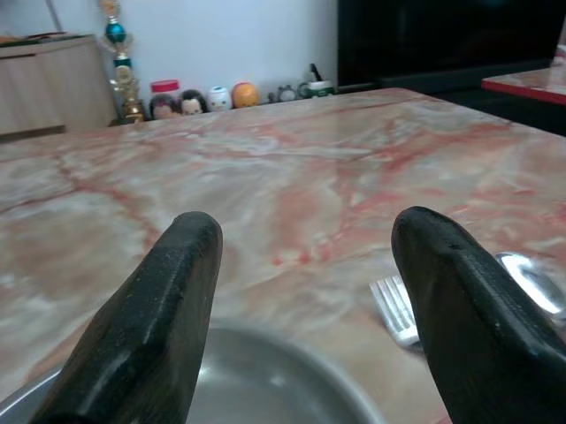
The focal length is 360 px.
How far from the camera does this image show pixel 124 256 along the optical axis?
332 mm

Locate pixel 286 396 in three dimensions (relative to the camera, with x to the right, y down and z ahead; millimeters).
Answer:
(0, 94, 181)

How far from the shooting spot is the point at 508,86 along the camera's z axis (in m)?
0.841

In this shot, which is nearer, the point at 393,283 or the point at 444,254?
the point at 444,254

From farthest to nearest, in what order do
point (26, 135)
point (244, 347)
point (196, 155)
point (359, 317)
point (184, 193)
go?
point (26, 135) → point (196, 155) → point (184, 193) → point (359, 317) → point (244, 347)

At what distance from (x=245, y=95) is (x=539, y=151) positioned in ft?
3.571

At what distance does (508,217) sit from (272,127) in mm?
432

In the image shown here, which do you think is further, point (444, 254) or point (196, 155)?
point (196, 155)

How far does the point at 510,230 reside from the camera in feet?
1.043

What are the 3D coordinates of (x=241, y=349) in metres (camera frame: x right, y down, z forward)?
(-0.025, 0.077, 0.200)

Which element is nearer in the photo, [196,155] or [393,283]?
[393,283]

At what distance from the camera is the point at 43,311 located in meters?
0.275

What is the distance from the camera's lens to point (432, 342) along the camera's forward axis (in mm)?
77

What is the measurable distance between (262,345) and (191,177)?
13.00 inches

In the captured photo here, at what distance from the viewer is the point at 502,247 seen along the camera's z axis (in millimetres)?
297

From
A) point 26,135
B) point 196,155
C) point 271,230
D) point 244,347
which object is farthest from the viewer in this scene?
point 26,135

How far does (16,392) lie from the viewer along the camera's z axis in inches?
7.01

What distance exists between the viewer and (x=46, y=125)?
0.831 meters

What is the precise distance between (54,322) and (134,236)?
115 mm

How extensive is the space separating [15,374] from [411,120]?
0.626 metres

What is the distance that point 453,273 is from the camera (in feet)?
0.230

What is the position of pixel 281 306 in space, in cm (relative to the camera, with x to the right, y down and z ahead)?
(-0.3, 6.9, 25.9)

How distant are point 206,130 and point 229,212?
34.3cm
